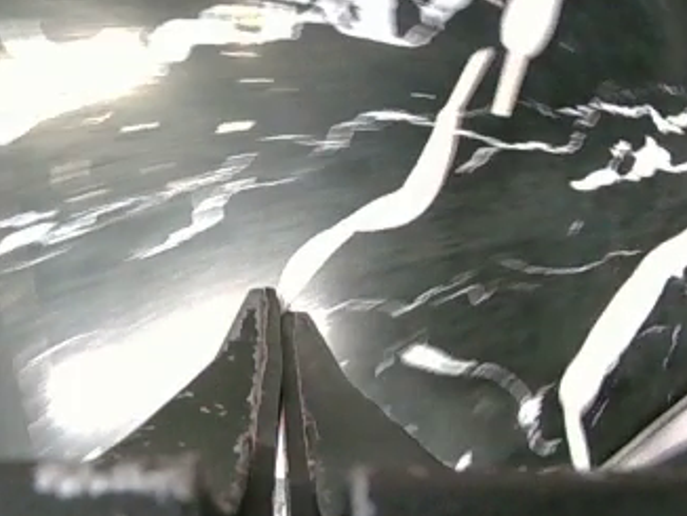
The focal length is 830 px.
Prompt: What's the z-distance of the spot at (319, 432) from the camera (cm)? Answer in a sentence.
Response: Along the camera's viewing axis, the spot at (319, 432) is 8.9 cm out.

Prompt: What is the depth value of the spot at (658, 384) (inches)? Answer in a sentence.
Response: In this image, the depth of the spot at (658, 384) is roughly 9.5 in.

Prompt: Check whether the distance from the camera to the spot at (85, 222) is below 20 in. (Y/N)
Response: Y.

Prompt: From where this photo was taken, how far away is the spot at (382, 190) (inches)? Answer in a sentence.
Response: The distance between the lens and the spot at (382, 190) is 9.6 in.

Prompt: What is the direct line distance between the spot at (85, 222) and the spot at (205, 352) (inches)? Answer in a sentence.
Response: The direct distance between the spot at (85, 222) and the spot at (205, 352) works out to 2.2 in.

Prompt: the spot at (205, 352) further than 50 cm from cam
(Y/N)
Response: N.

